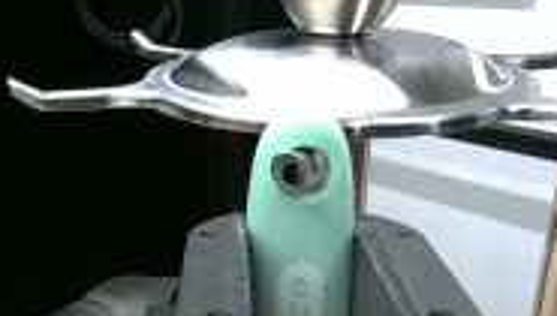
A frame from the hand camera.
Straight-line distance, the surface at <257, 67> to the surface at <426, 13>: 152.4 centimetres.
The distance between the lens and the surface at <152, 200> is 192.4 centimetres.
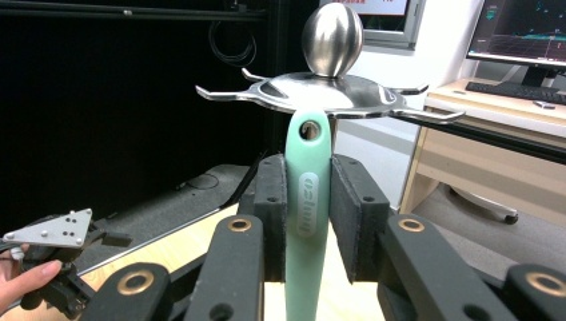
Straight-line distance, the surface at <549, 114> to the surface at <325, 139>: 142.3 centimetres.
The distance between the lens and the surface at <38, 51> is 107.2 centimetres.
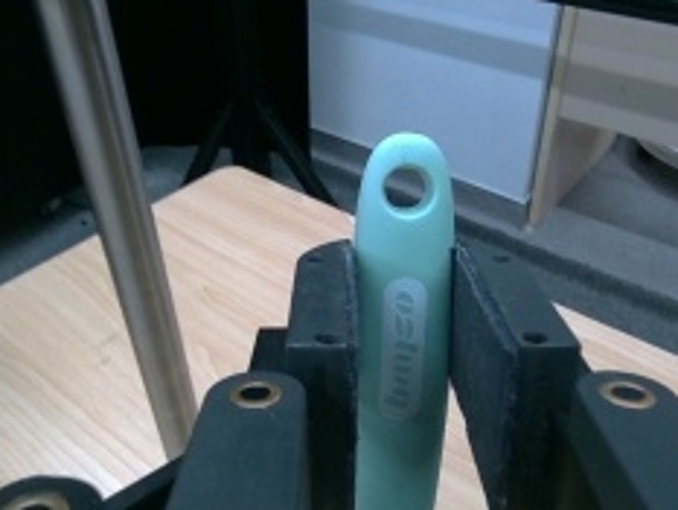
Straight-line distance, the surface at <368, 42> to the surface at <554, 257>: 75.1 centimetres.
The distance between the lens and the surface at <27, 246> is 172.3 centimetres.
